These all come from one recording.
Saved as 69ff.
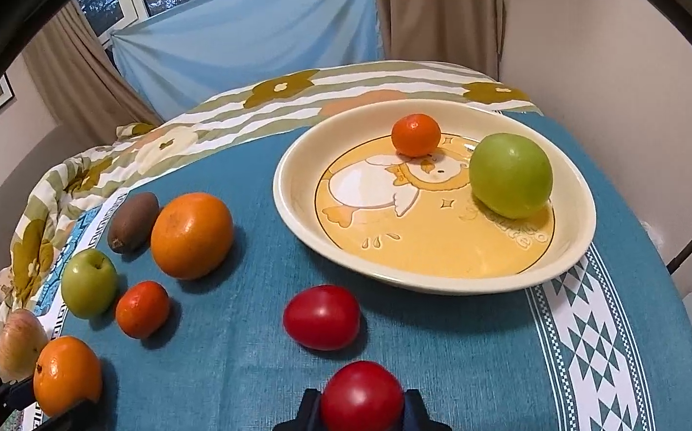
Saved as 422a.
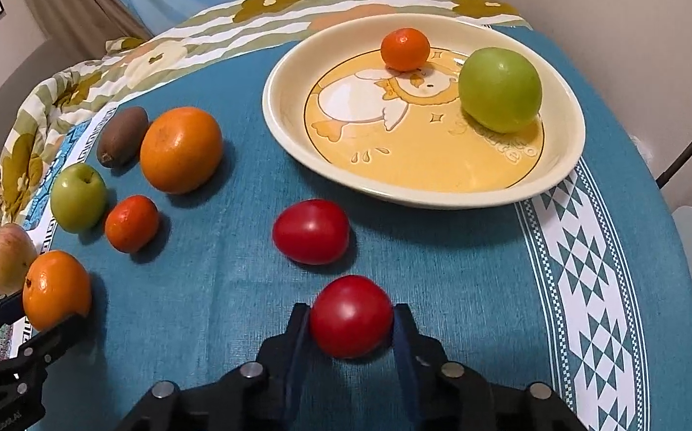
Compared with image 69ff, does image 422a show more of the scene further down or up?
down

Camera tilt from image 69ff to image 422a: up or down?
down

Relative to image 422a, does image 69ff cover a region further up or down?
up

